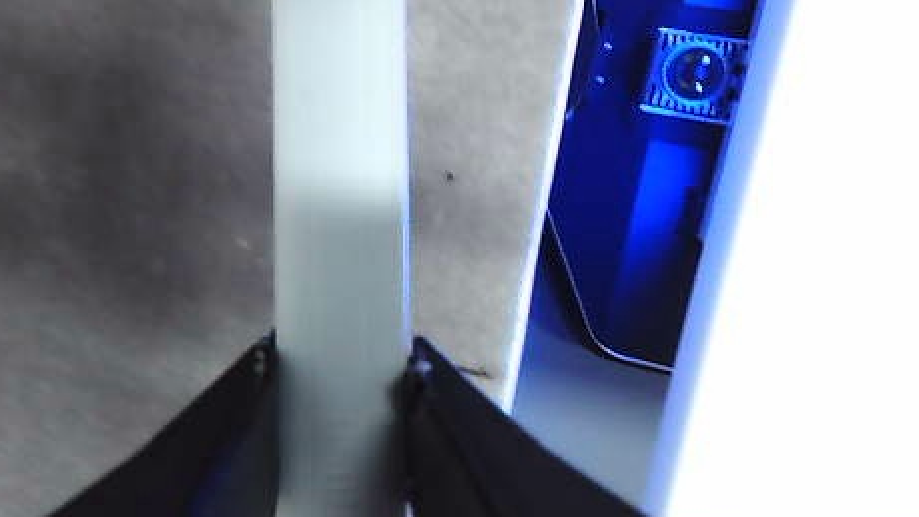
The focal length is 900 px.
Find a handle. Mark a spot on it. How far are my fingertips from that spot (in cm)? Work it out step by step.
Where the fingertips would meet: pixel (341, 370), depth ≈ 13.3 cm
Handle: pixel (331, 208), depth ≈ 11.7 cm
Forward = object depth − fingertip depth = 11.7 − 13.3 = -1.6 cm
Right of the fingertips ≈ -0.1 cm
Down from the fingertips ≈ -2.4 cm
Total distance = √(forward² + right² + down²) = √((-1.6)² + (-0.1)² + (-2.4)²) = 2.9 cm
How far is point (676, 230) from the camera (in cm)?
88.6
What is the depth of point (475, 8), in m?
0.210
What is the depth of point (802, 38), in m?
0.199
